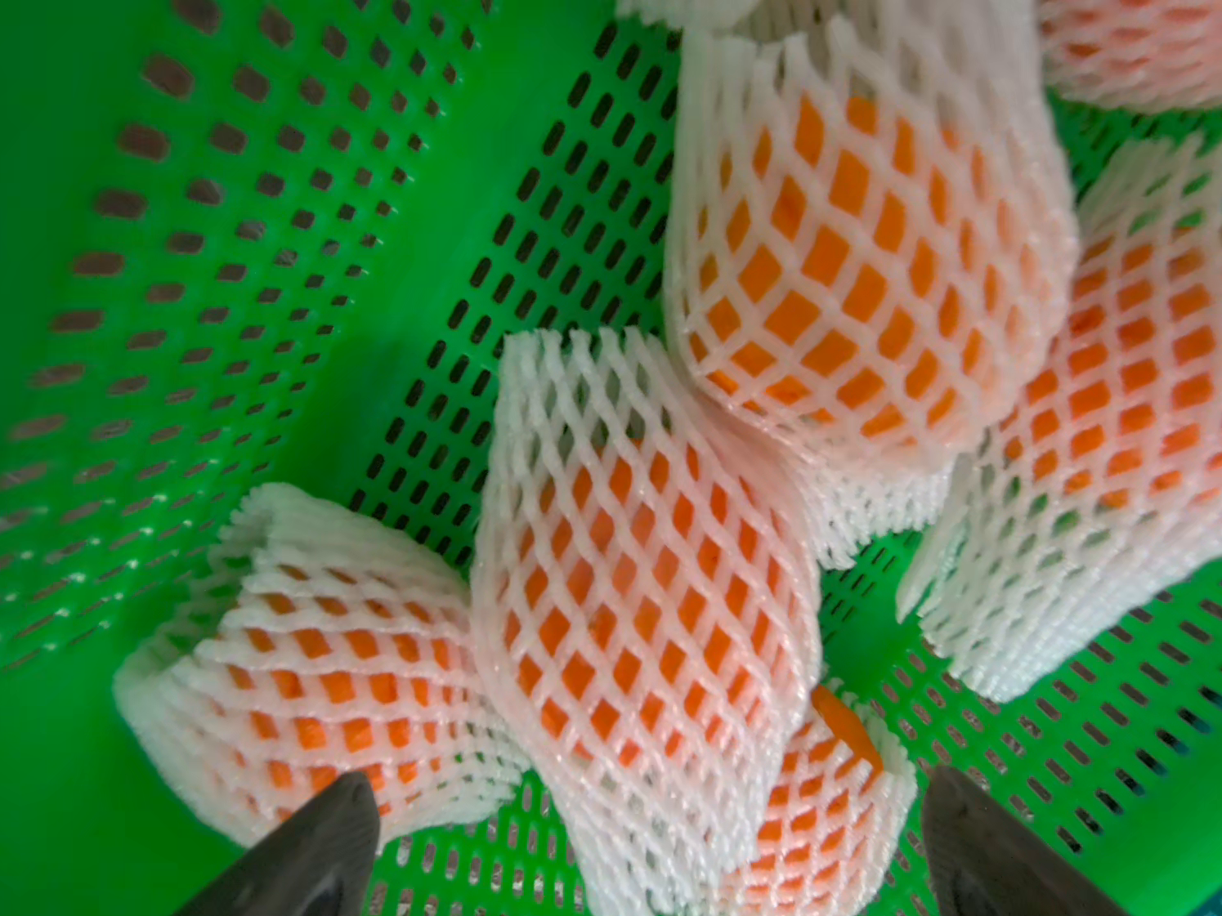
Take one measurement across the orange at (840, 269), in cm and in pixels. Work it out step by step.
True size ≈ 5.4 cm
Opposite edges: (727, 220), (1010, 344)
Size in the image = √((1010 - 727)² + (344 - 220)²) = 309 px
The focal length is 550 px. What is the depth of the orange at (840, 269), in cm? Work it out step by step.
Depth = focal length × true size / size in the image = 550 × 5.4 / 309 = 9.6 cm
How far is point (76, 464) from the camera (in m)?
0.077
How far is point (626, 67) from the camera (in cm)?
13.4
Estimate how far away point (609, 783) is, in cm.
11.3
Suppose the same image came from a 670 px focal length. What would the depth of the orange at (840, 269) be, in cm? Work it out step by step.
Depth = focal length × true size / size in the image = 670 × 5.4 / 309 = 11.7 cm
